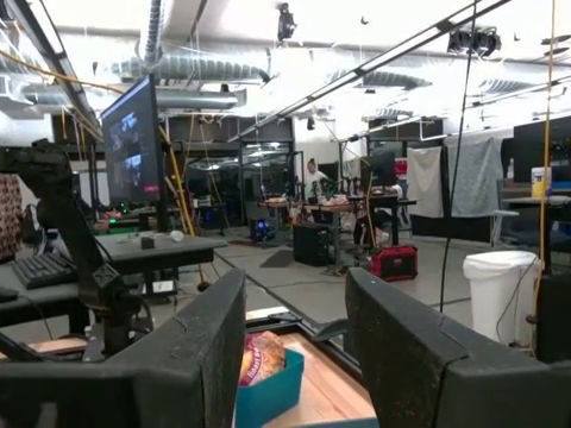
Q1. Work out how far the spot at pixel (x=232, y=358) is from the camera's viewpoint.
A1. 8 cm

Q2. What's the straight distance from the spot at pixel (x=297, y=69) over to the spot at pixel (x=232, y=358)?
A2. 534 cm

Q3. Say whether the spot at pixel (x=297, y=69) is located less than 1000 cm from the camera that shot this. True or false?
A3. true

